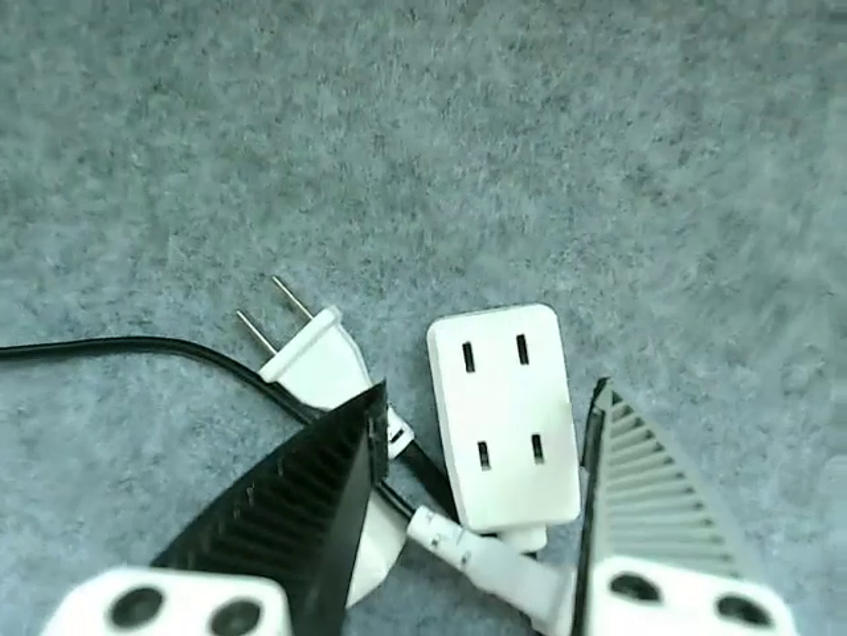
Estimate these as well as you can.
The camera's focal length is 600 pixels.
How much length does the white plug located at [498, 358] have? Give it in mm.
57 millimetres
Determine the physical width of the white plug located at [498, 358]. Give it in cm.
2.9 centimetres
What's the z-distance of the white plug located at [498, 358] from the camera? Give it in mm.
132 millimetres
